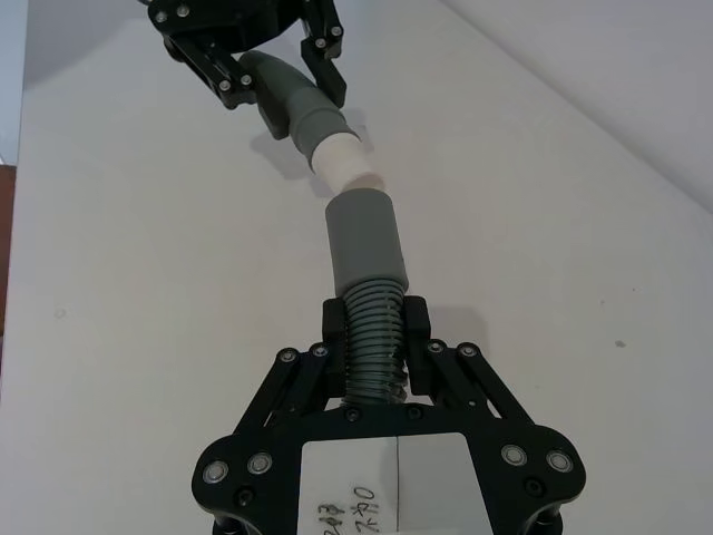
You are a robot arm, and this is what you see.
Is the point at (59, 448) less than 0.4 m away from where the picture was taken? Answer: yes
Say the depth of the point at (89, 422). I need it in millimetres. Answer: 241 mm
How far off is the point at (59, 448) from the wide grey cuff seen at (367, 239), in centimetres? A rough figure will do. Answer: 21 cm
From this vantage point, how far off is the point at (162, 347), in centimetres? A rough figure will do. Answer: 27 cm
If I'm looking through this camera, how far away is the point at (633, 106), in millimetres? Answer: 410 mm
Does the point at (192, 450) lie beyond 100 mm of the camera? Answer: yes
